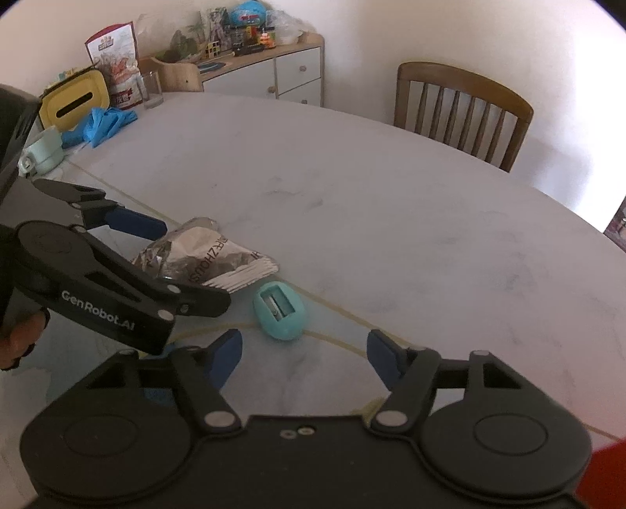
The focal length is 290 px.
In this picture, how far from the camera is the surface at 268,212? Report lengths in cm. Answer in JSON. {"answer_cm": 25.5}
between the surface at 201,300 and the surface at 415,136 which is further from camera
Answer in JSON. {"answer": "surface at 415,136"}
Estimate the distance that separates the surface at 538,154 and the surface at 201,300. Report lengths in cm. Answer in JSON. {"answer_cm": 109.8}
